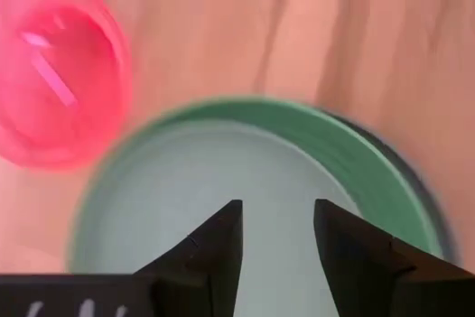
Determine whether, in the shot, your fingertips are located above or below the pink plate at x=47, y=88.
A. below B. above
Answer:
A. below
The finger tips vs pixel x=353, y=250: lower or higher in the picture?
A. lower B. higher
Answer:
B. higher
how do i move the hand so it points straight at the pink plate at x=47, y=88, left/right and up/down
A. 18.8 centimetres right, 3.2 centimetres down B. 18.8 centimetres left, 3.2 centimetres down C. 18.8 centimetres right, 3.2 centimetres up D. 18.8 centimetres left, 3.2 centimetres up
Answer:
D. 18.8 centimetres left, 3.2 centimetres up
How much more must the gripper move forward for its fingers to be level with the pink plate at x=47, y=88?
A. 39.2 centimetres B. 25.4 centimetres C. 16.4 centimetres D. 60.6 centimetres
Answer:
C. 16.4 centimetres
